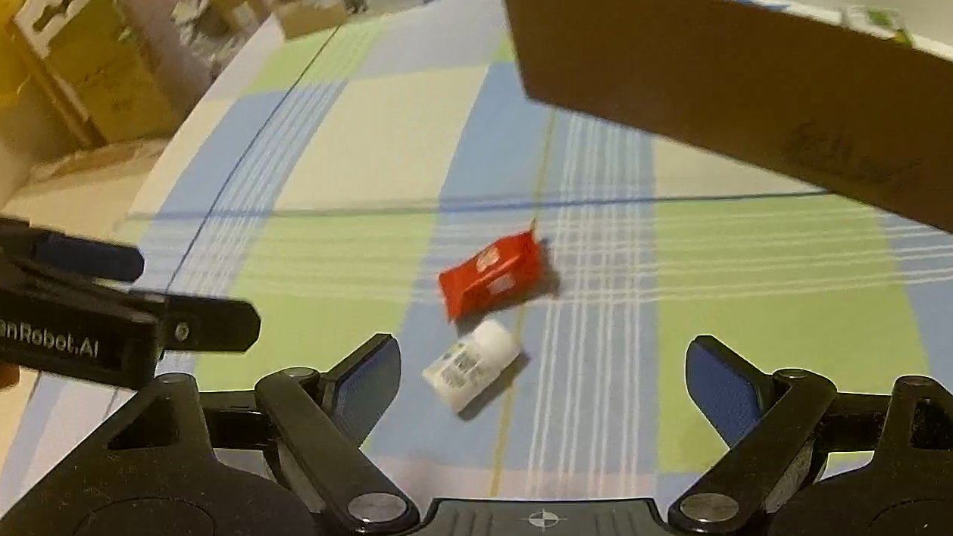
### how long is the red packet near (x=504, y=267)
I'd guess 2.4 in.

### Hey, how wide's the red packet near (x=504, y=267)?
About 1.2 in, judging by the image.

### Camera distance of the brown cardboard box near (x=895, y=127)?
The camera is 10.8 in from the brown cardboard box near (x=895, y=127).

